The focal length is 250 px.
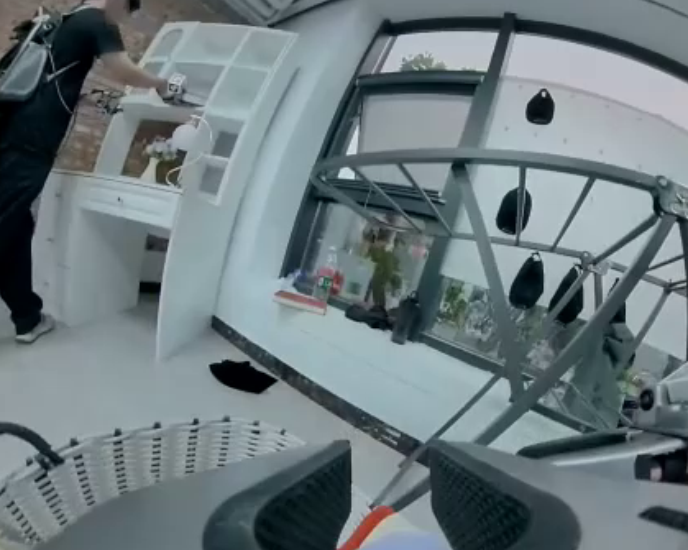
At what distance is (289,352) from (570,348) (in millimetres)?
1158

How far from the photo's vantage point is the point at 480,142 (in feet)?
3.670

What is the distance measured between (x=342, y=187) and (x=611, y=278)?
151.2cm

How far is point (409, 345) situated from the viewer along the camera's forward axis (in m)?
1.058

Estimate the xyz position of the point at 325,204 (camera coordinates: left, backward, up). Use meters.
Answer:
(0.130, -1.756, 0.489)

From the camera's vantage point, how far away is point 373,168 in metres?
1.688

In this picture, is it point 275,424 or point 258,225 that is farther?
point 258,225

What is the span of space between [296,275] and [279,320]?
0.465 metres

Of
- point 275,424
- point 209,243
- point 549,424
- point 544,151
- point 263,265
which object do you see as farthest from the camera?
point 263,265

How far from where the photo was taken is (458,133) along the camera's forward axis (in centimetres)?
129.3

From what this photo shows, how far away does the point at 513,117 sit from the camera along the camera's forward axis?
3.544 ft

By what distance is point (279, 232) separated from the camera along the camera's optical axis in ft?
5.240

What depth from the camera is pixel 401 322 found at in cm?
104.9

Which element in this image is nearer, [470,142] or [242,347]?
[470,142]

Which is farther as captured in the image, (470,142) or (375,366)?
(470,142)

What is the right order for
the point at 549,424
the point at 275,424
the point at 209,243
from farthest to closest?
the point at 209,243 > the point at 275,424 > the point at 549,424

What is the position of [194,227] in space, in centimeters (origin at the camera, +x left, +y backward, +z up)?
(71.5, -116.5, 24.1)

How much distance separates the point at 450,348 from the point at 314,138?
4.936ft

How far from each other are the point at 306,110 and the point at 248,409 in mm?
1637

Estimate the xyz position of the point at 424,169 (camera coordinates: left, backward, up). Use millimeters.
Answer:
(-451, -1402, 634)

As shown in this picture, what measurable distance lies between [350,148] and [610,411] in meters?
2.040

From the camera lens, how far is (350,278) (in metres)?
1.649

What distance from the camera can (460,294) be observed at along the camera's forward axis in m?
1.124
